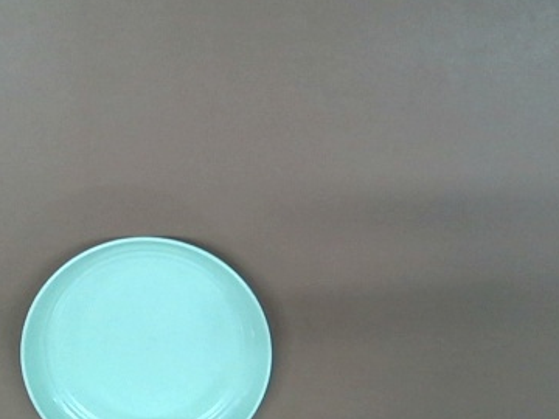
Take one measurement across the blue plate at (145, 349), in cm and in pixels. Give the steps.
Physical span ≈ 19.8 cm
Edge pixels: (22, 353), (270, 353)
Span in pixels = 270 - 22 = 248 px
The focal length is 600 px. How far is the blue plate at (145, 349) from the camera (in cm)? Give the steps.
Depth = focal length × physical span / span in pixels = 600 × 19.8 / 248 = 47.9 cm
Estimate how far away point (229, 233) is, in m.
0.483
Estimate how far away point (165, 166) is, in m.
0.471
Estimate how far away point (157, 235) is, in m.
0.482
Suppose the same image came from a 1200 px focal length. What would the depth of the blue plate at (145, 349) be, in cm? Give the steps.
Depth = focal length × physical span / span in pixels = 1200 × 19.8 / 248 = 95.8 cm
